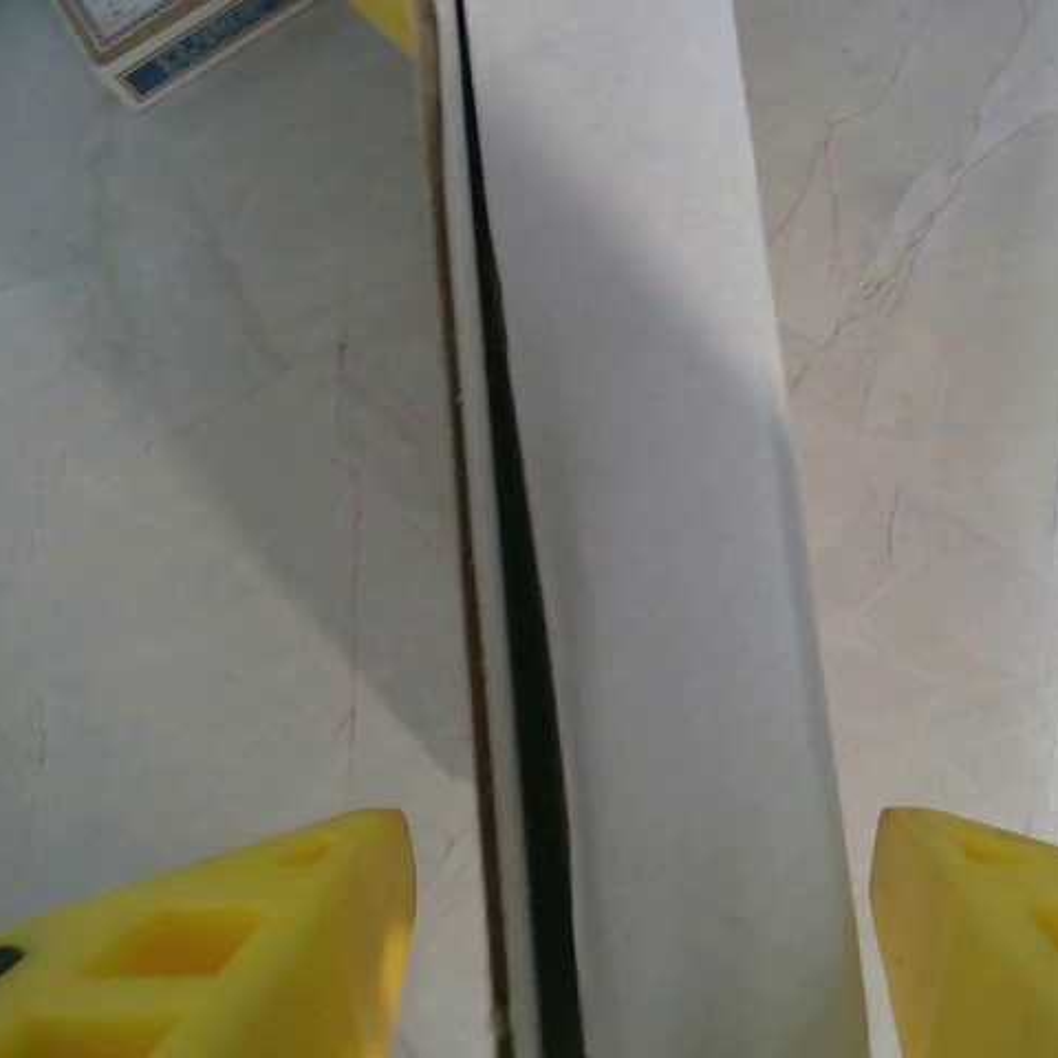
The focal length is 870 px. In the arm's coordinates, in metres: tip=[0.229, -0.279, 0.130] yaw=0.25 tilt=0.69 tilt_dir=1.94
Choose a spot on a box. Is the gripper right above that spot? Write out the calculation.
Box: at (150, 45)
Spot straight below the gripper: (686, 794)
Gap right in the picture: about -0.141 m
Gap up in the picture: about 0.197 m
Picture right, in the arm's axes = (cos(yaw), sin(yaw)) = (cos(0.25), sin(0.25)) = (0.969, 0.247)
Picture up, in the arm's axes = (-sin(yaw), cos(yaw)) = (-0.247, 0.969)
Move = gap right * picture right + gap up * picture up = -0.141 * (0.969, 0.247) + 0.197 * (-0.247, 0.969) = (-0.185, 0.156) m
New position = tip + move = (0.229, -0.279) + (-0.185, 0.156) = (0.044, -0.123) m
Distance to move = sqrt((-0.185)^2 + 0.156^2) = 0.242 m
Lined up (within 0.02 m)? 0.242 >= 0.02, so no
